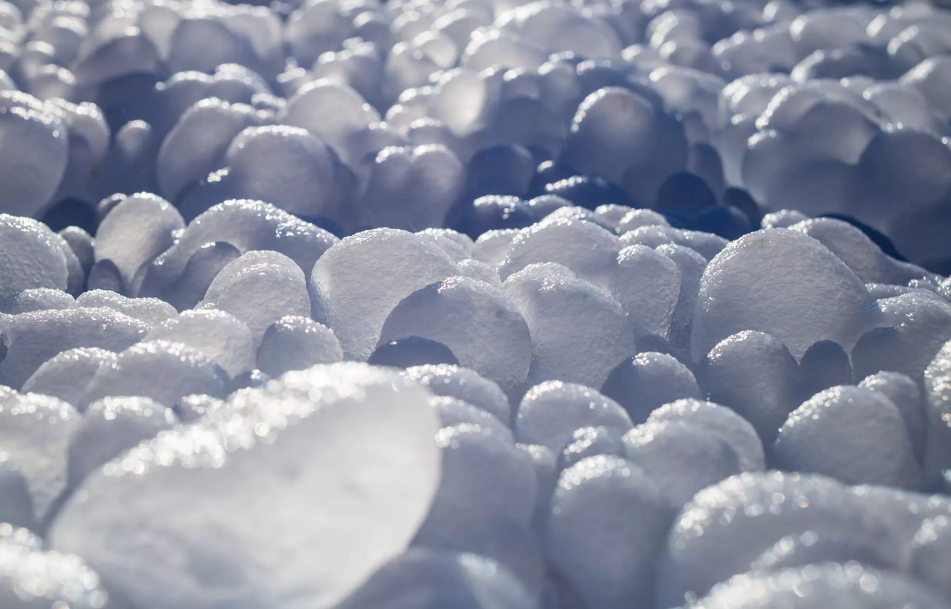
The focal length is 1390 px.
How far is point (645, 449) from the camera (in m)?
0.42
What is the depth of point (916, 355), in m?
0.49
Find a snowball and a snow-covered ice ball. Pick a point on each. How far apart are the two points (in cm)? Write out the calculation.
Snowball: pixel (779, 293), depth ≈ 50.9 cm
Snow-covered ice ball: pixel (240, 237), depth ≈ 54.8 cm
Offset across the image ≈ 20.6 cm
Depth offset = 54.8 − 50.9 = 3.9 cm
Total distance = √(offset across the image² + depth offset²) = √(20.6² + 3.9²) = 21.0 cm
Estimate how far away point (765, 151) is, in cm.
68.3
